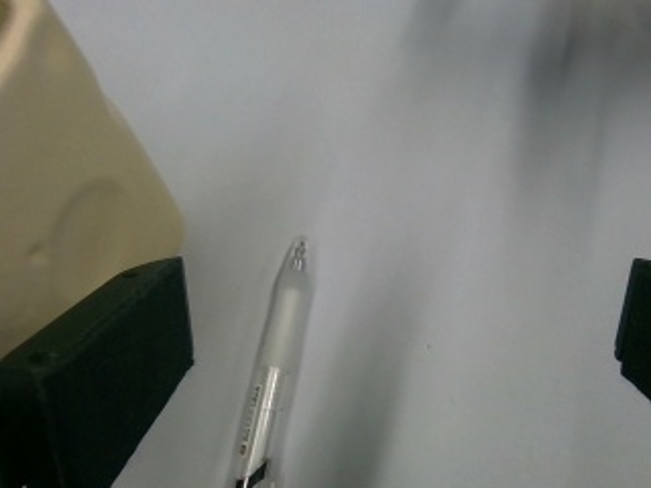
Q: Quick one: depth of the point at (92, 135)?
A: About 11.3 centimeters.
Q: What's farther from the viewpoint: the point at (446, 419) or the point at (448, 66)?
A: The point at (448, 66).
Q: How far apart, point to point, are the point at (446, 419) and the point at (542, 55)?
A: About 20.5 centimeters.
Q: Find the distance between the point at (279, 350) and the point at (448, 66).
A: About 17.5 centimeters.
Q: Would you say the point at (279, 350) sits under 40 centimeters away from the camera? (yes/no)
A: Yes.
